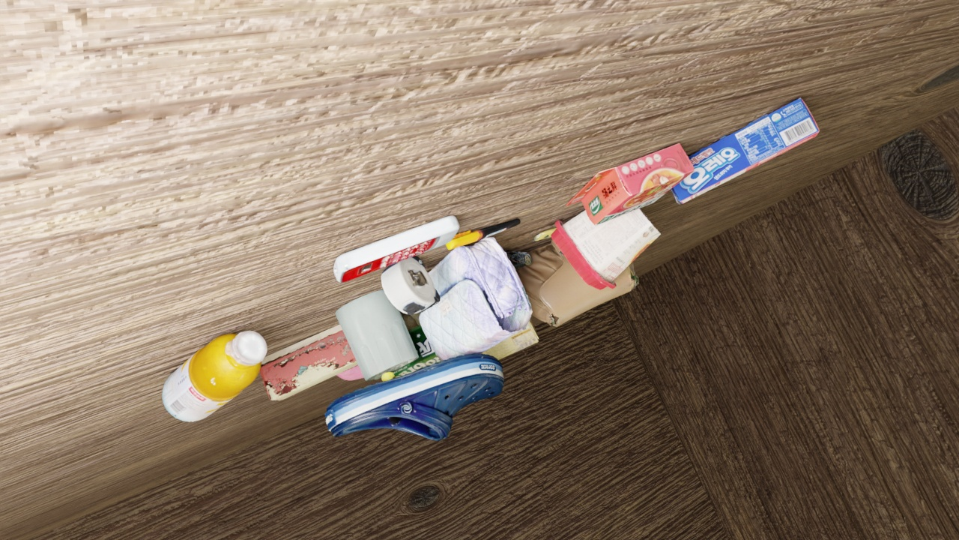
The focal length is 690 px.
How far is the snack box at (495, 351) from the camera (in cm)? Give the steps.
Opposite edges: (398, 369), (532, 345)
Physical size ≈ 21.6 cm
Size in pixels = √((532 − 398)² + (369 − 345)²) = 136 px
Distance = focal length × physical size / size in pixels = 690 × 21.6 / 136 = 109.6 cm
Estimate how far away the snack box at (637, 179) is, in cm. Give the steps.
Opposite edges: (567, 205), (689, 160)
Physical size ≈ 17.0 cm
Size in pixels = √((689 − 567)² + (205 − 160)²) = 130 px
Distance = focal length × physical size / size in pixels = 690 × 17.0 / 130 = 90.2 cm
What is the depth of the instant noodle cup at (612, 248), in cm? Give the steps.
Opposite edges: (574, 270), (641, 210)
Physical size ≈ 13.2 cm
Size in pixels = √((641 − 574)² + (270 − 210)²) = 90 px
Distance = focal length × physical size / size in pixels = 690 × 13.2 / 90 = 101.2 cm
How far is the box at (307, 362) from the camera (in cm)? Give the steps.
Opposite edges: (263, 383), (348, 345)
Physical size ≈ 14.3 cm
Size in pixels = √((348 − 263)² + (383 − 345)²) = 93 px
Distance = focal length × physical size / size in pixels = 690 × 14.3 / 93 = 106.1 cm
